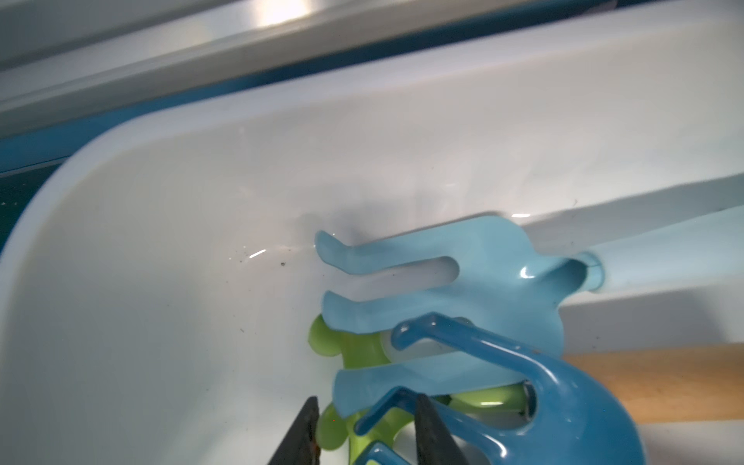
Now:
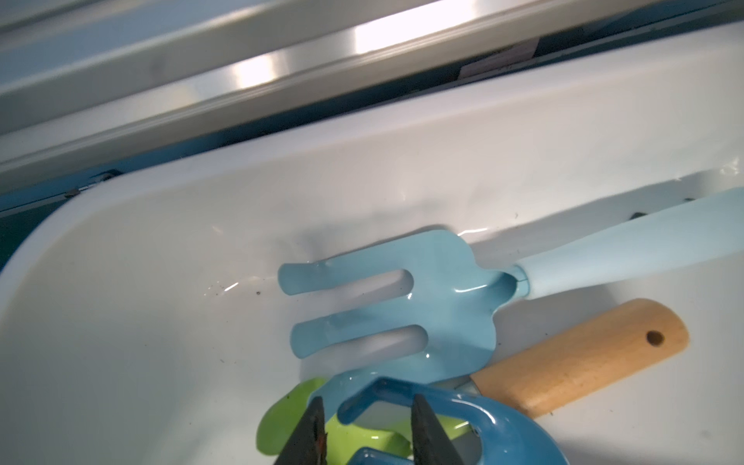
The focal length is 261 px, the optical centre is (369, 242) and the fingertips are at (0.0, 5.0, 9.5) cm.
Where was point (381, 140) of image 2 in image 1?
[434, 89]
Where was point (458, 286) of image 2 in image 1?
[515, 273]
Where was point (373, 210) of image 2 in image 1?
[417, 189]
